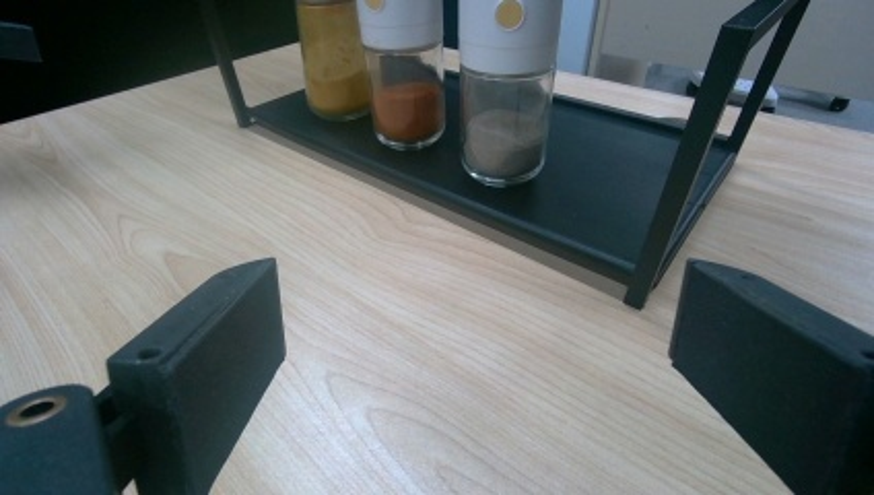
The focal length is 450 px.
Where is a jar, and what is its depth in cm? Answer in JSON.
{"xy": [402, 23], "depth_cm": 29.5}
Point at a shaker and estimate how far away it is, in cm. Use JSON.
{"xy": [508, 27], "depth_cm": 24.2}
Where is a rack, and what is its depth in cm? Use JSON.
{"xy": [609, 209], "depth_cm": 29.8}
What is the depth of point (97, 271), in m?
0.293
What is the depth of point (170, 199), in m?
0.363
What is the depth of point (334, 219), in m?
0.323
